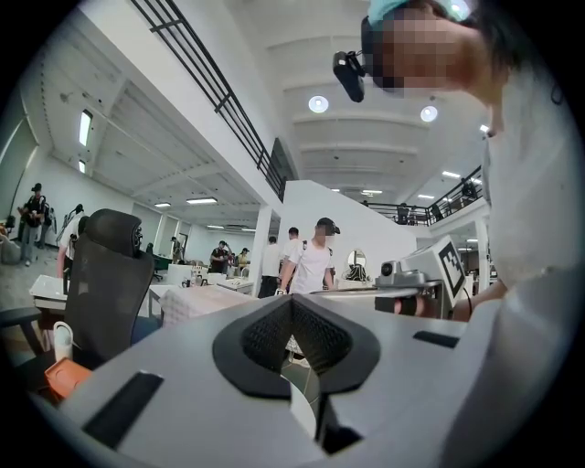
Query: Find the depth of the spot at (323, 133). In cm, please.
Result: 459.6 cm
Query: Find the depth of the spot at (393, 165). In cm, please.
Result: 513.4 cm
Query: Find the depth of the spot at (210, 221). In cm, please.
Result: 528.4 cm
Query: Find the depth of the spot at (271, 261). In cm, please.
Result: 304.3 cm
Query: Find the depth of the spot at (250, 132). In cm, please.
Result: 265.0 cm
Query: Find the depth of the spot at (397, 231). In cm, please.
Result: 323.0 cm
